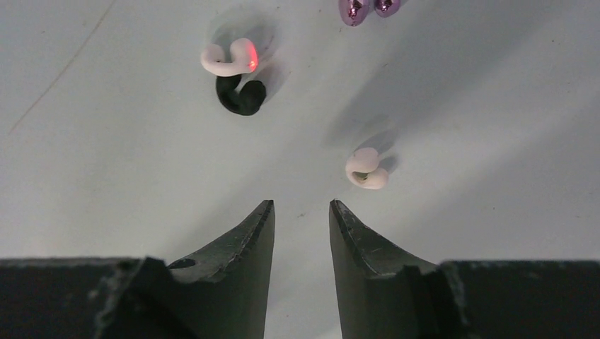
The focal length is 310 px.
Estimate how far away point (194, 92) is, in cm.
16.4
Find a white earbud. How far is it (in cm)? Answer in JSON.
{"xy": [243, 65], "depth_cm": 14.4}
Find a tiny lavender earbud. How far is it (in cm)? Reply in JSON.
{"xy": [351, 17], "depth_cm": 14.3}
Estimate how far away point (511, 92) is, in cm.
17.2
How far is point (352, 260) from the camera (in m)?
0.08
